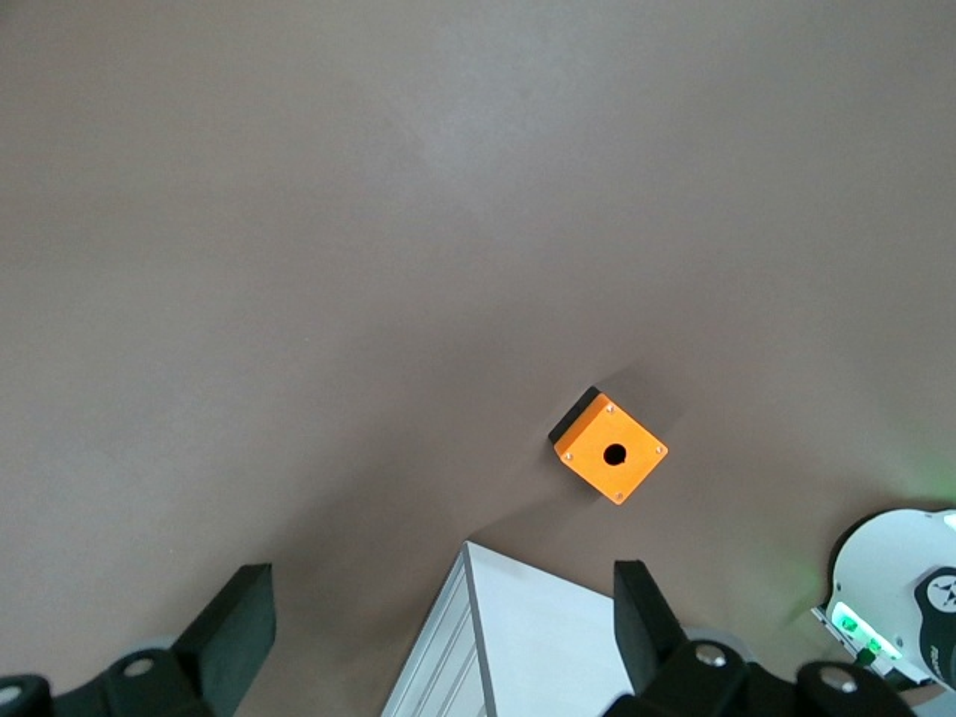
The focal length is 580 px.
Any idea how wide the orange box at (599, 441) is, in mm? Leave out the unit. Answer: 98
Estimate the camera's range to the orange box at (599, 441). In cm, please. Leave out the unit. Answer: 53.0
